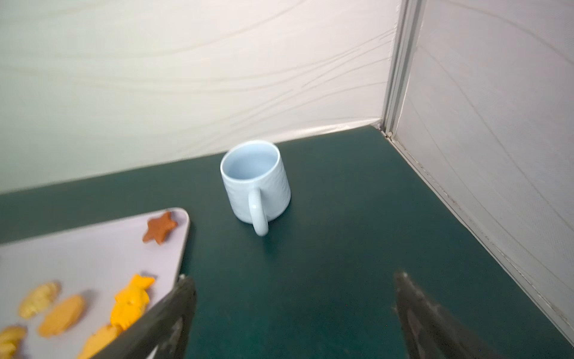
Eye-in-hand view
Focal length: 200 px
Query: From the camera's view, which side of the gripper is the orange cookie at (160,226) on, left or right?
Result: Left.
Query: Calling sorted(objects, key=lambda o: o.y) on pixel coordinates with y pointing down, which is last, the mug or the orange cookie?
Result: The orange cookie.
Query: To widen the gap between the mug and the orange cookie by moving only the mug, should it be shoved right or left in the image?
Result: Right.
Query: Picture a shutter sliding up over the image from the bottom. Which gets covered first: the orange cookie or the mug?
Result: The orange cookie.
